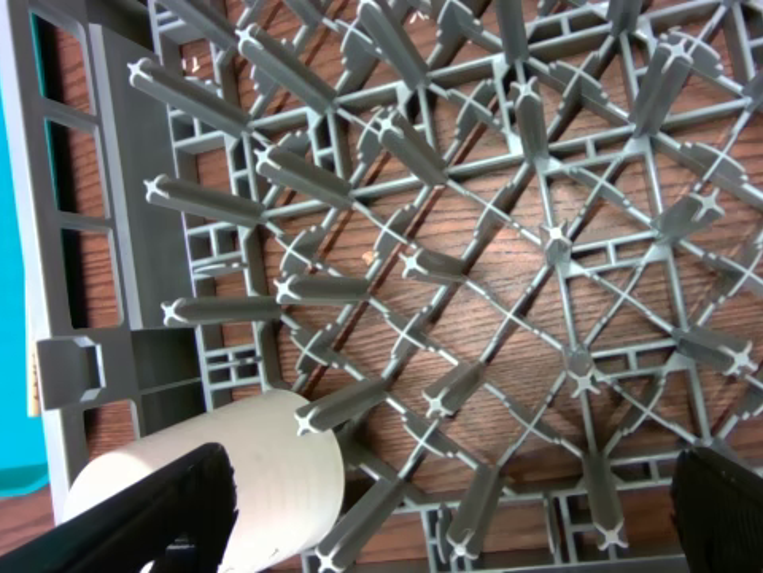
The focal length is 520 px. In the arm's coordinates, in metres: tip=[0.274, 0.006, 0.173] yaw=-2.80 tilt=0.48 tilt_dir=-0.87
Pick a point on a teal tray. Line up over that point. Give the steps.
Teal tray: pixel (3, 436)
Going straight down, the gripper lands at: (516, 357)
Offset right in the image ~ -0.337 m
Offset up in the image ~ -0.063 m
Image right, in the arm's axes = (cos(yaw), sin(yaw)) = (cos(-2.80), sin(-2.80)) = (-0.942, -0.335)
Image up, in the arm's axes = (-sin(yaw), cos(yaw)) = (0.335, -0.942)
Move = offset right * image right + offset up * image up = -0.337 * (-0.942, -0.335) + (-0.063) * (0.335, -0.942) = (0.296, 0.172) m
Goal = tip + move = (0.274, 0.006) + (0.296, 0.172) = (0.570, 0.178) m
Distance to move = sqrt(0.296**2 + 0.172**2) = 0.342 m
Lined up before the move (within 0.02 m)? 0.342 >= 0.02, so no
